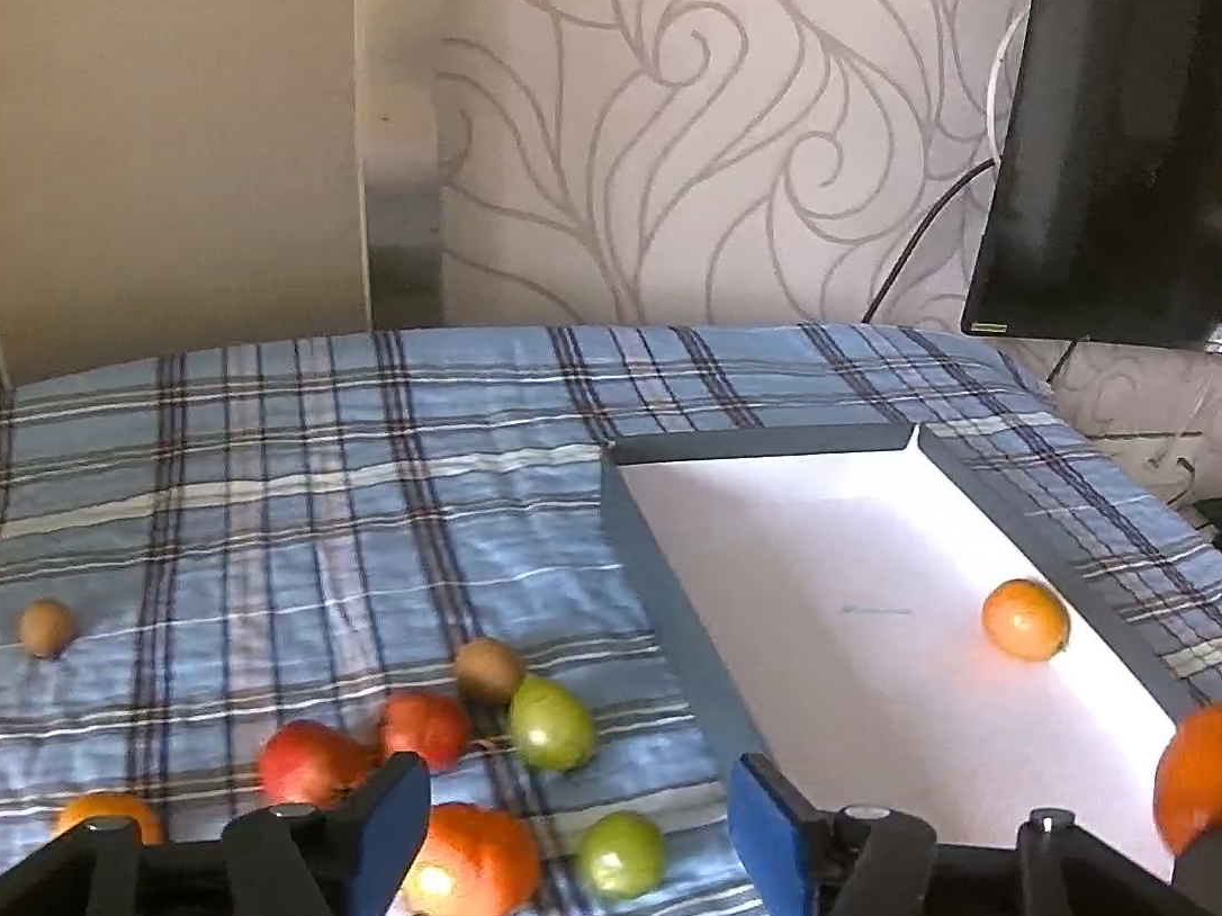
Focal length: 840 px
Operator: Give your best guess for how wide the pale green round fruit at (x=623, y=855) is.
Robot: Close to 2.6 cm.
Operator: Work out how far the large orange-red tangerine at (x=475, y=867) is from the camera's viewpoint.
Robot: Close to 21.8 cm.
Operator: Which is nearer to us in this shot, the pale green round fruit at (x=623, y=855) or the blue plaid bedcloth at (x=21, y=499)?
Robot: That would be the pale green round fruit.
